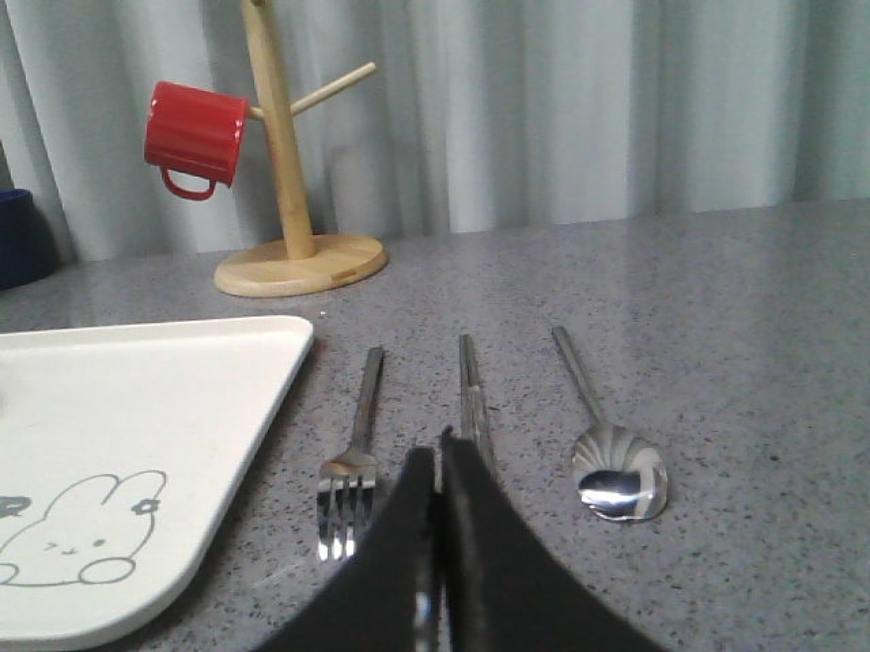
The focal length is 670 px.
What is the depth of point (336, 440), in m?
0.324
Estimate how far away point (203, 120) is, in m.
0.514
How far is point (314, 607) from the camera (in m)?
0.069
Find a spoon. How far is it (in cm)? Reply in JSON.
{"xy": [620, 476], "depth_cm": 26.8}
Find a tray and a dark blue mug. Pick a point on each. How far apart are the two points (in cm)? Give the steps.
Tray: pixel (133, 427), depth ≈ 35.3 cm
Dark blue mug: pixel (29, 251), depth ≈ 62.4 cm
Offset in the image plane ≈ 24.4 cm
Depth offset = 62.4 - 35.3 = 27.1 cm
Straight-line distance = sqrt(offset in the image plane^2 + depth offset^2) = sqrt(24.4^2 + 27.1^2) = 36.5 cm
